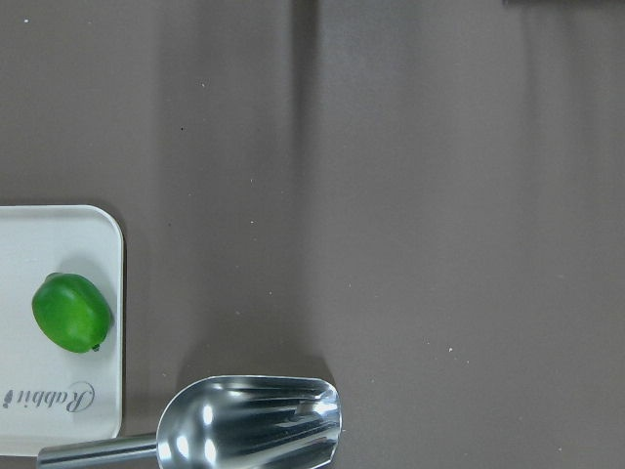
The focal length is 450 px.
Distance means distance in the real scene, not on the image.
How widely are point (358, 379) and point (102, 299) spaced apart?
0.232 metres

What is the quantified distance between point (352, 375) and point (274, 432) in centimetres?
8.0

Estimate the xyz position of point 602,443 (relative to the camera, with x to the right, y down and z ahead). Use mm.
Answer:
(241, 175, 375)

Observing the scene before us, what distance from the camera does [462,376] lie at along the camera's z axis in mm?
385

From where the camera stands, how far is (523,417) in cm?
38.0

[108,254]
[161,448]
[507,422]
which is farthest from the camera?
[108,254]

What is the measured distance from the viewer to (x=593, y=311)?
1.242ft

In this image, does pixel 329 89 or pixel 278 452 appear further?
pixel 329 89

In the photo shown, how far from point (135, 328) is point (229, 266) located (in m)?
0.102

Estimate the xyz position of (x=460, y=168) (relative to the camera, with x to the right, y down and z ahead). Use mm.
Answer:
(127, -56, 390)

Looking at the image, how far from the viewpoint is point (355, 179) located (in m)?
0.396

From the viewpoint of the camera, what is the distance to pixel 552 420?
0.378 metres

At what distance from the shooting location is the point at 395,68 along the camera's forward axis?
0.396m

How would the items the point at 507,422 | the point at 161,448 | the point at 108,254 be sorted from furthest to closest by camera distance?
1. the point at 108,254
2. the point at 507,422
3. the point at 161,448

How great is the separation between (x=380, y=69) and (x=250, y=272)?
0.212 meters

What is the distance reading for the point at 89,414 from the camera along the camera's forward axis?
0.404 meters

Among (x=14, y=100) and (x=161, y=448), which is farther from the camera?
(x=14, y=100)

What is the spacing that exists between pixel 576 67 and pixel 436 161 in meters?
0.143

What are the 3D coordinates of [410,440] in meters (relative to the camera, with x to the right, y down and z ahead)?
(0.083, 0.177, 0.386)

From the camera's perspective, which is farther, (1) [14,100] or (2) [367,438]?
(1) [14,100]

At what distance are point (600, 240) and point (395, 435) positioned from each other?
9.41 inches

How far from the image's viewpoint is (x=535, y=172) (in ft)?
1.263

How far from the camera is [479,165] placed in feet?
1.275
